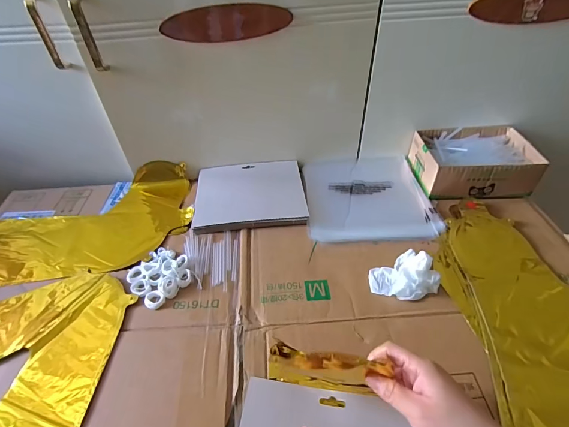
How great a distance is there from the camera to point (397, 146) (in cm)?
73.7

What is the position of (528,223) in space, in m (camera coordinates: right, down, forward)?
(0.399, 0.017, 0.564)

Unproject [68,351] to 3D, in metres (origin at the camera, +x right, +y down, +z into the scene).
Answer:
(-0.276, 0.175, 0.416)

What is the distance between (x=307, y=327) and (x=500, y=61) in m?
0.608

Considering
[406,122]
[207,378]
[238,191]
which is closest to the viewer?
[207,378]

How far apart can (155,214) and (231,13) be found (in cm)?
35.5

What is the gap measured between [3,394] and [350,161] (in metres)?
0.676

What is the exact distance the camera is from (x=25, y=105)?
99.9 cm

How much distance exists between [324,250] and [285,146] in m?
0.280

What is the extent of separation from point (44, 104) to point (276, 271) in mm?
1028

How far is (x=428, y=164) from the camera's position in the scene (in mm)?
608

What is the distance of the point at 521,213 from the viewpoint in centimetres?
57.8

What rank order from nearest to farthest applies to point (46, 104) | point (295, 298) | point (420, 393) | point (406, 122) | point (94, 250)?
point (420, 393) → point (295, 298) → point (94, 250) → point (406, 122) → point (46, 104)

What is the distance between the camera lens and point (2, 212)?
2.068ft

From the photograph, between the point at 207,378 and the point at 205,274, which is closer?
the point at 207,378

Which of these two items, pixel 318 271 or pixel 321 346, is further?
pixel 318 271

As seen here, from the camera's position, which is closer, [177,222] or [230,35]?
[230,35]

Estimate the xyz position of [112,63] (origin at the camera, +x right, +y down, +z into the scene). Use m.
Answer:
(-0.277, -0.241, 0.529)

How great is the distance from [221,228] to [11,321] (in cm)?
31.9

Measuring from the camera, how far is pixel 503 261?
50.6cm

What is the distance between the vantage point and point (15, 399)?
0.379 metres

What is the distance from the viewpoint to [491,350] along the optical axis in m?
0.413

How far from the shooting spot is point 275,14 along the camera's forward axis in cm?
49.5
